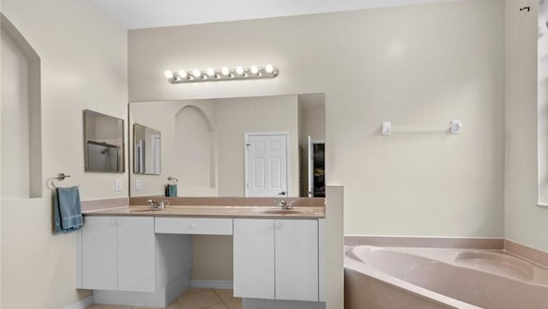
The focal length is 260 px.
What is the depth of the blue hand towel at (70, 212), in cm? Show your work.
Opposite edges: (68, 186), (67, 232)
Real size ≈ 33.6 cm
Size in pixels = √((68 - 67)² + (232 - 186)²) = 46 px
Distance = focal length · real size / size in pixels = 260 · 33.6 / 46 = 189.9 cm
